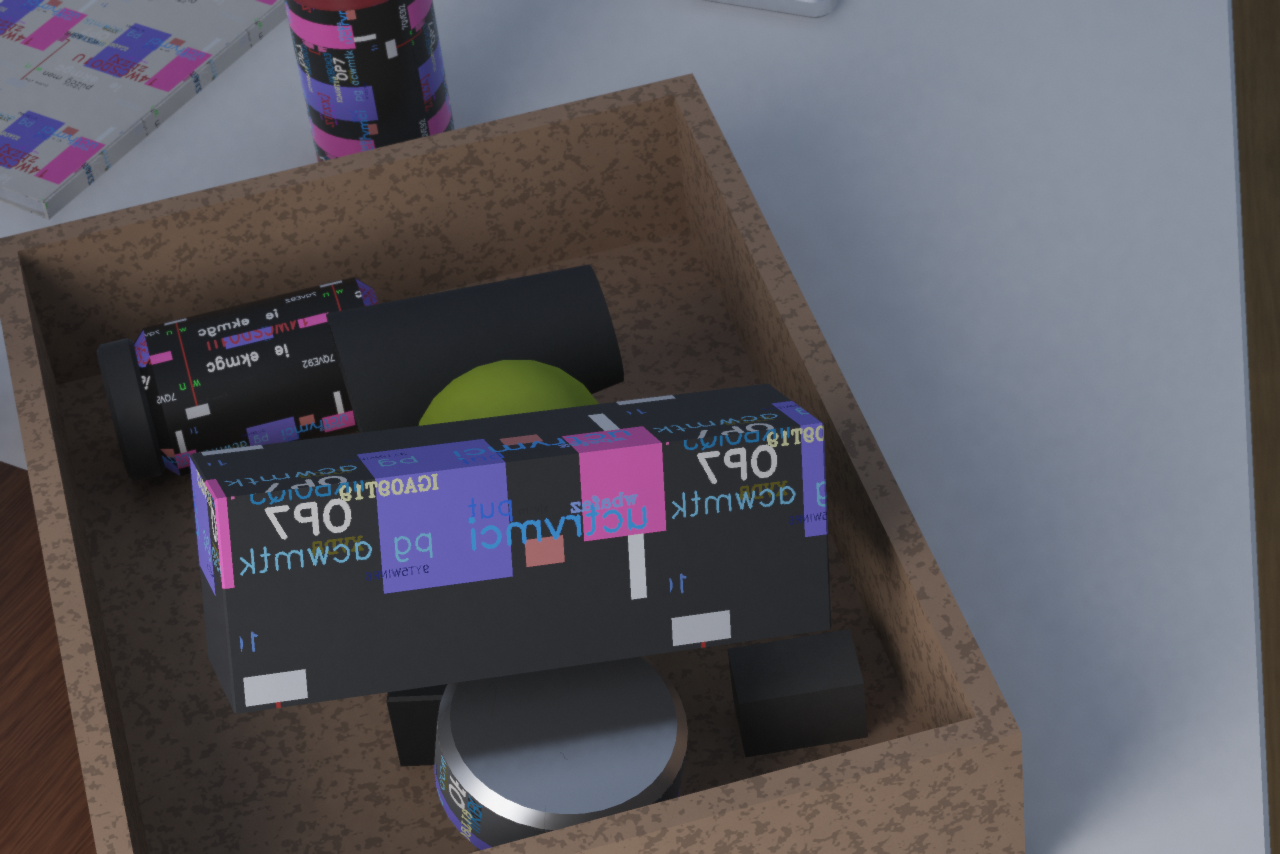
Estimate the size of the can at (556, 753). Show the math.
True size: about 8.6 cm
Opposite edges: (435, 770), (687, 735)
Size in the image = sqrt((687 - 435)^2 + (770 - 735)^2) = 254 px
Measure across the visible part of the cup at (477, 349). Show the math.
True size: about 10.3 cm
Opposite edges: (342, 375), (612, 325)
Size in the image = sqrt((612 - 342)^2 + (375 - 325)^2) = 275 px
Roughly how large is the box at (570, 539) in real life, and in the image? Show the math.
True size: about 21.0 cm
Opposite edges: (202, 584), (826, 509)
Size in the image = sqrt((826 - 202)^2 + (584 - 509)^2) = 628 px
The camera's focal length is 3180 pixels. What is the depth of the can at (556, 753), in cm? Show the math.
Distance from the camera = focal length * true size / size in the image = 3180 * 8.6 / 254 = 107.7 cm
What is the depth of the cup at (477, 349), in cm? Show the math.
Distance from the camera = focal length * true size / size in the image = 3180 * 10.3 / 275 = 119.1 cm
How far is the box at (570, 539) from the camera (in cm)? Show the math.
Distance from the camera = focal length * true size / size in the image = 3180 * 21.0 / 628 = 106.3 cm
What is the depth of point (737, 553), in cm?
106.7
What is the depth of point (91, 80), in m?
1.49
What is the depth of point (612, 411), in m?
1.09
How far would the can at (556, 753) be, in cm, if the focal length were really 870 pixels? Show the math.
Distance from the camera = focal length * true size / size in the image = 870 * 8.6 / 254 = 29.5 cm
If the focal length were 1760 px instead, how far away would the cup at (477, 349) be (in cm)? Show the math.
Distance from the camera = focal length * true size / size in the image = 1760 * 10.3 / 275 = 65.9 cm
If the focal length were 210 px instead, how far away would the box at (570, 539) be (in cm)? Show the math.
Distance from the camera = focal length * true size / size in the image = 210 * 21.0 / 628 = 7.0 cm
